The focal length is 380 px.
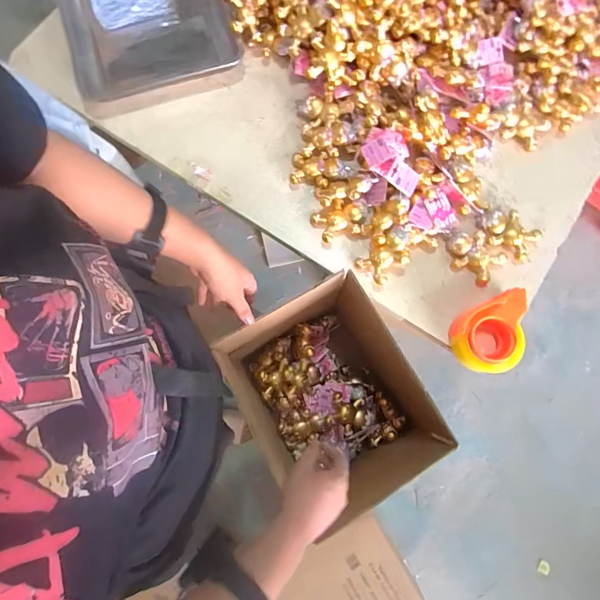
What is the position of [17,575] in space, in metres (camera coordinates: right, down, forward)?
(-0.128, 0.125, 0.174)

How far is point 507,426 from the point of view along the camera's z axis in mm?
1329

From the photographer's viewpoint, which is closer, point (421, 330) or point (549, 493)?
point (421, 330)

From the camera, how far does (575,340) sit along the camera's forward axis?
1402mm

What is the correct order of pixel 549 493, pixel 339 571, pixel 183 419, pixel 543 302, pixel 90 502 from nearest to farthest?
pixel 90 502 < pixel 183 419 < pixel 339 571 < pixel 549 493 < pixel 543 302

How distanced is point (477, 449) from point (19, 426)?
1413mm

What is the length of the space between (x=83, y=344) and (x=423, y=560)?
4.958 ft

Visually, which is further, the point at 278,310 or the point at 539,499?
the point at 539,499

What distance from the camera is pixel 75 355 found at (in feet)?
0.808

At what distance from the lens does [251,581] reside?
1.349 ft

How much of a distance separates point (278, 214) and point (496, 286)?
445 millimetres

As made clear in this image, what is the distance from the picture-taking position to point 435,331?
2.401 feet

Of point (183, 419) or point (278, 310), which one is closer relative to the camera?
point (183, 419)

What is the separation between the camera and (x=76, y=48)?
0.844 m

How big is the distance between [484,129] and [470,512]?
4.075 feet

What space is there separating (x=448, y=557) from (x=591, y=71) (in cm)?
146.0

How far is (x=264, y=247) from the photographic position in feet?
4.816

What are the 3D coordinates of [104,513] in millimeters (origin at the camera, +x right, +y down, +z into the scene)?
(-121, 132, 238)

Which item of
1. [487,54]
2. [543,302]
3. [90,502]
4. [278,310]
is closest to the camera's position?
[90,502]

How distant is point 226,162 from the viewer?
0.791 metres

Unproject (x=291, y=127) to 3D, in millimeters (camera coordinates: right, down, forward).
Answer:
(-18, -357, 796)

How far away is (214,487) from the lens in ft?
4.199

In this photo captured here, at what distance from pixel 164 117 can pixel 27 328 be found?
2.352 feet
